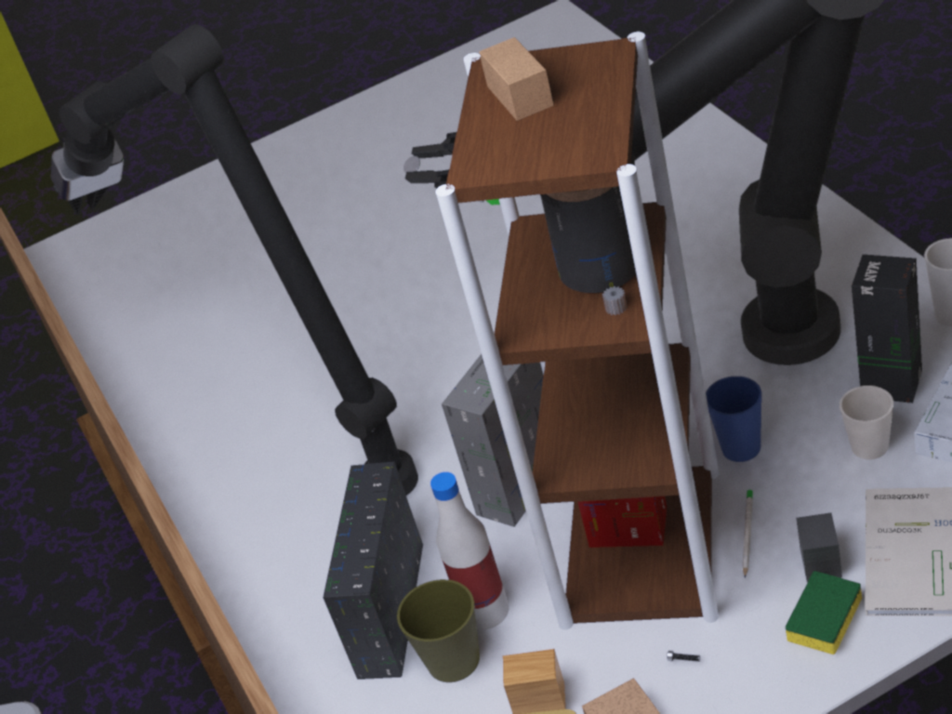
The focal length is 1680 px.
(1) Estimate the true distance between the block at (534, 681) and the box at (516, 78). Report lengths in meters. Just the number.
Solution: 0.68
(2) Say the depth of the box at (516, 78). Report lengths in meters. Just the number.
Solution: 1.63
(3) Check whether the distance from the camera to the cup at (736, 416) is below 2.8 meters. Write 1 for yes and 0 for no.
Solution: 1
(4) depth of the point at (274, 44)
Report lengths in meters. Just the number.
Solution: 4.69
